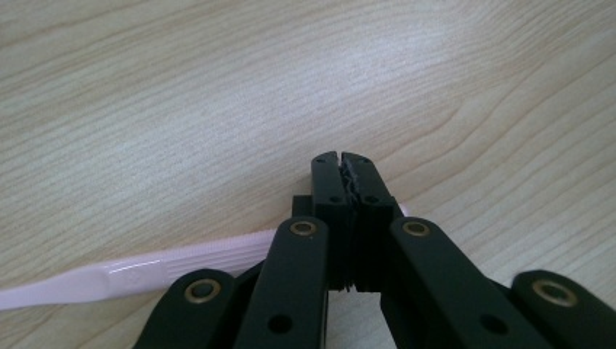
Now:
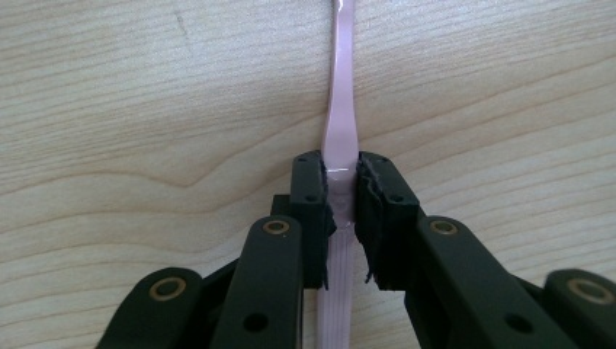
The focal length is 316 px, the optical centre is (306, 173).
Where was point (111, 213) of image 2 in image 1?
out of view
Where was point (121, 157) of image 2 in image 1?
out of view
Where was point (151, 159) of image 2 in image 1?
out of view
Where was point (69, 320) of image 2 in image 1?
out of view
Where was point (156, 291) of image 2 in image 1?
on the gripper
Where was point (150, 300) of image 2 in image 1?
on the gripper
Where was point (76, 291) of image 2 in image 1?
out of view
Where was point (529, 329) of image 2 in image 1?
on the gripper
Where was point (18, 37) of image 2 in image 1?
out of view
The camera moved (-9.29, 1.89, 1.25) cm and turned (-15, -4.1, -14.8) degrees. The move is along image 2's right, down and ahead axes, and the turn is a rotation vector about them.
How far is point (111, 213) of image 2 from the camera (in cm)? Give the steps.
In image 1: out of view, so can't triangulate
Depth by eye ≈ 10.9 cm
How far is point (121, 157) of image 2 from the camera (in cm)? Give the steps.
In image 1: out of view, so can't triangulate
Depth by eye ≈ 10.4 cm
